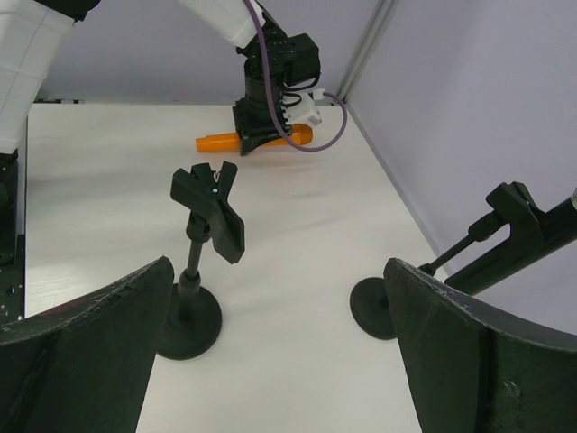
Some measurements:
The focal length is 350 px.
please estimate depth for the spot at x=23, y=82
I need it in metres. 0.377 metres
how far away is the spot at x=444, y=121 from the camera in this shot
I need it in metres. 0.712 metres
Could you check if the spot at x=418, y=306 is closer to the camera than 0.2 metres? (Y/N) Y
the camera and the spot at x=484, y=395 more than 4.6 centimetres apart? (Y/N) Y
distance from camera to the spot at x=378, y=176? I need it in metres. 0.816 metres
